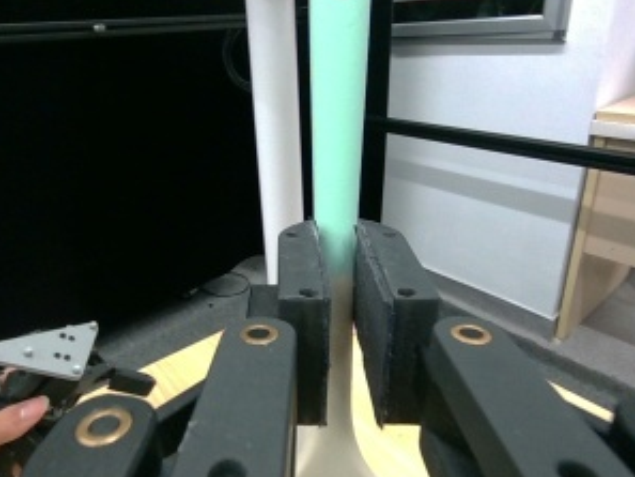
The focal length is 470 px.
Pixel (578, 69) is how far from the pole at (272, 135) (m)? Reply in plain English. Taking depth into account, the pole at (272, 135) and pixel (578, 69) are 1.36 m apart.
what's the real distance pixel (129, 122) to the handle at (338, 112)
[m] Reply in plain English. The estimated distance from the handle at (338, 112) to pixel (129, 122) is 1.51 m.
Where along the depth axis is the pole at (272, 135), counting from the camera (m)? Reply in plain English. The pole at (272, 135) is at a depth of 0.19 m.
